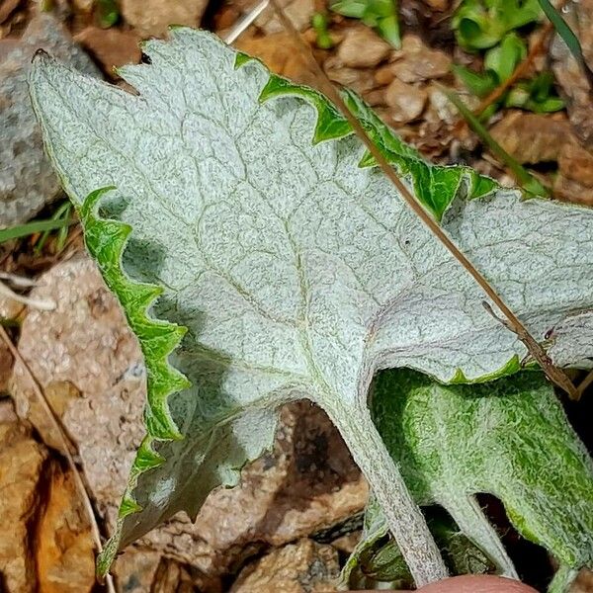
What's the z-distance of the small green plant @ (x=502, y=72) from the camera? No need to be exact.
310 millimeters

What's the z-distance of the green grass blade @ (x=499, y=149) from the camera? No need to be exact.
277 millimeters

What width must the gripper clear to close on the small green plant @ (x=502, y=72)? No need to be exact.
22 millimeters

